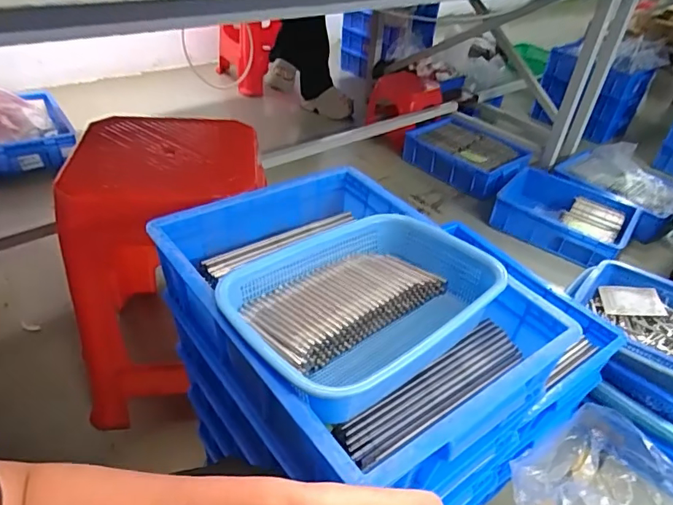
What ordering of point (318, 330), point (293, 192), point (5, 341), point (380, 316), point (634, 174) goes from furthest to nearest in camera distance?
point (634, 174) → point (5, 341) → point (293, 192) → point (380, 316) → point (318, 330)

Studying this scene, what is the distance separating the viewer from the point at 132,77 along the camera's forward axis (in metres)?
2.12

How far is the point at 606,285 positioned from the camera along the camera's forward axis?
38.09 inches

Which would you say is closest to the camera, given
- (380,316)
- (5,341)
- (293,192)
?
(380,316)

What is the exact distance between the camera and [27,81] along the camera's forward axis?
1988 millimetres

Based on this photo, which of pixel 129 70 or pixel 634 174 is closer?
pixel 634 174

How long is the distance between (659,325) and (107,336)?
1.00 meters

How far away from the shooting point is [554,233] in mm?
1441

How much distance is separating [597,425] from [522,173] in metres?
0.98

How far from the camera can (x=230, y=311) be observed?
0.45 meters

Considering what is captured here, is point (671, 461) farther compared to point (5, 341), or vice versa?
point (5, 341)

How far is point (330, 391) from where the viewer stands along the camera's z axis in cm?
37.6

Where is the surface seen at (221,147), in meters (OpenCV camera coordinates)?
(-0.190, -0.171, 0.839)

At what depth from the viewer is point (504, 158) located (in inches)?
71.70

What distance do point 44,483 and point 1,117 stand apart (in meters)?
1.50

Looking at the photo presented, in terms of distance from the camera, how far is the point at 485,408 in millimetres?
402

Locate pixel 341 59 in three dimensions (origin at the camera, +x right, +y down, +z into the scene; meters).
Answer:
(0.034, -0.958, 2.552)

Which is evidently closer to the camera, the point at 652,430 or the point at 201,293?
the point at 201,293

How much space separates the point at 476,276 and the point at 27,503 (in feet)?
1.50

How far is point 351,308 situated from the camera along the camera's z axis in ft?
1.71

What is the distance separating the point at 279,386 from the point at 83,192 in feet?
1.47

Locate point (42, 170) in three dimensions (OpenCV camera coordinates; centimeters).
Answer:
(-85.9, -23.1, 149.0)

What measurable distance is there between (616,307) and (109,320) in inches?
36.64
